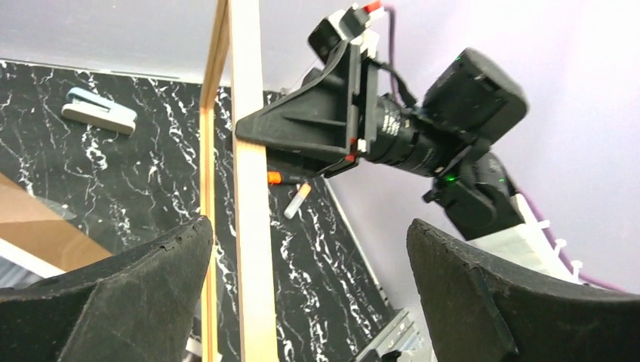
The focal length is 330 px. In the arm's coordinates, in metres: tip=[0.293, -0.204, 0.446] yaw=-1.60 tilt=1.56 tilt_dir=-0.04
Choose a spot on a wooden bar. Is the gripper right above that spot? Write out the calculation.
Wooden bar: at (259, 343)
Where the gripper would land: (80, 360)
Offset right in the picture ~ 0.031 m
Offset up in the picture ~ -0.033 m, after correcting for the viewing angle (in raw pixels, the point is above the landing spot)
Picture right, in the arm's axes = (cos(yaw), sin(yaw)) = (cos(-1.60), sin(-1.60)) = (-0.029, -1.000)
Picture up, in the arm's axes = (-sin(yaw), cos(yaw)) = (1.000, -0.029)
Move = offset right * picture right + offset up * picture up = 0.031 * (-0.029, -1.000) + (-0.033) * (1.000, -0.029) = (-0.034, -0.030) m
New position = tip + move = (0.293, -0.204) + (-0.034, -0.030) = (0.259, -0.234) m
Distance to move = sqrt((-0.034)**2 + (-0.030)**2) = 0.045 m
Lined up (within 0.02 m)? 0.045 >= 0.02, so no
